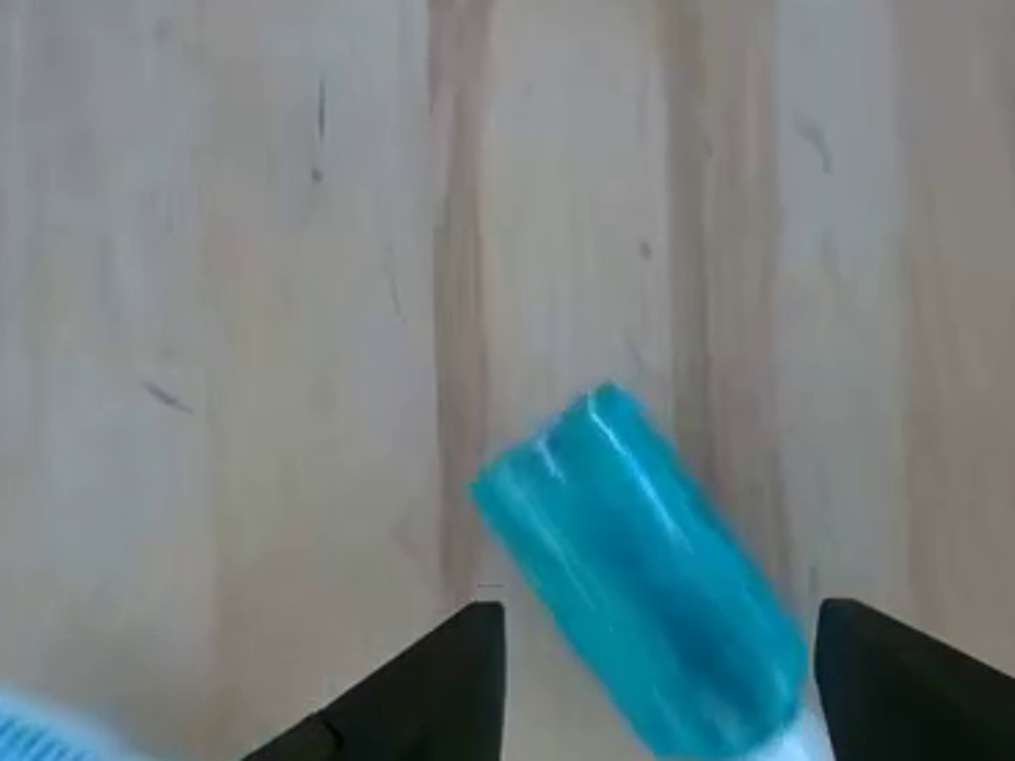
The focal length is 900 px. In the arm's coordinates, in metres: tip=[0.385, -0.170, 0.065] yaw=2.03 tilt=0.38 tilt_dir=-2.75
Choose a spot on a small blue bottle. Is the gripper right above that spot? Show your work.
Small blue bottle: at (657, 610)
Going straight down, the gripper lands at: (625, 593)
Offset right in the picture ≈ 0.005 m
Offset up in the picture ≈ -0.003 m
Picture right, in the arm's axes = (cos(yaw), sin(yaw)) = (cos(2.03), sin(2.03)) = (-0.443, 0.896)
Picture up, in the arm's axes = (-sin(yaw), cos(yaw)) = (-0.896, -0.443)
Move = offset right × picture right + offset up × picture up = 0.005 × (-0.443, 0.896) + (-0.003) × (-0.896, -0.443) = (0.000, 0.006) m
Target = tip + move = (0.385, -0.170) + (0.000, 0.006) = (0.385, -0.164) m
Distance to move = √(0.000² + 0.006²) = 0.006 m
Lined up (within 0.02 m)? 0.006 < 0.02, so yes
